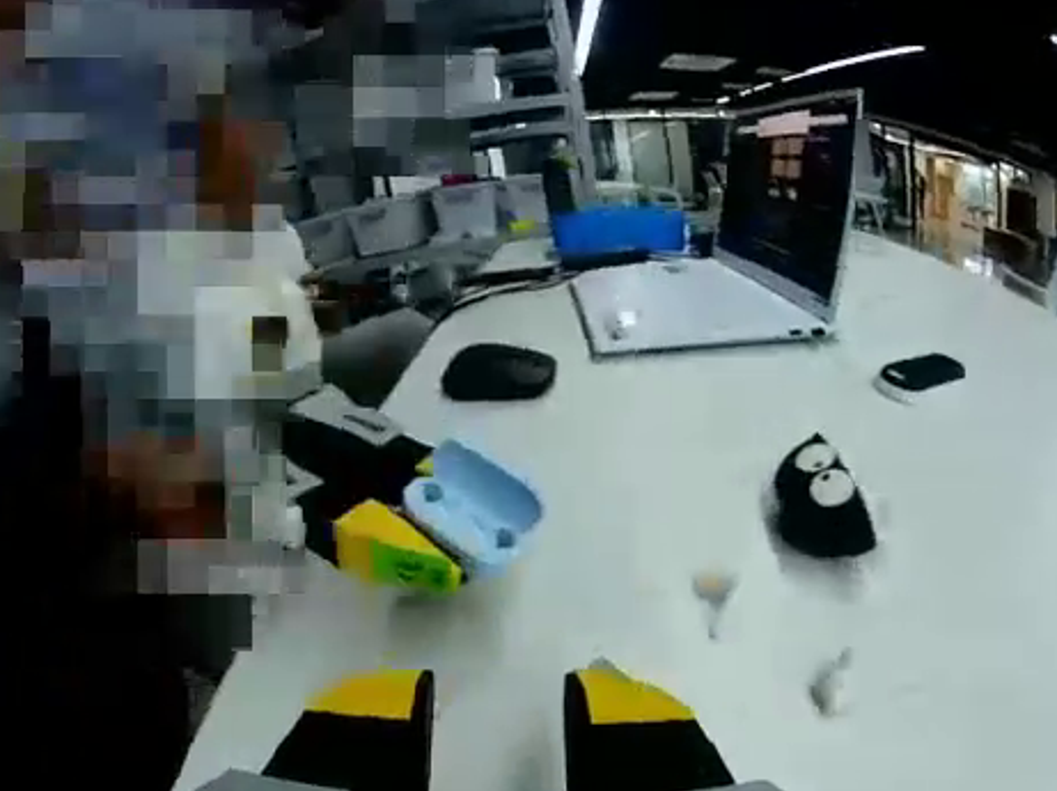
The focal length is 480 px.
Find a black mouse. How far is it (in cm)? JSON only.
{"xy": [487, 372], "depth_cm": 38.5}
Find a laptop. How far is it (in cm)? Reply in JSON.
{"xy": [766, 285], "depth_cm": 50.6}
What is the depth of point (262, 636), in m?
0.21
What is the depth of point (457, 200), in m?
1.90
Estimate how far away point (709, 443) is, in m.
0.29
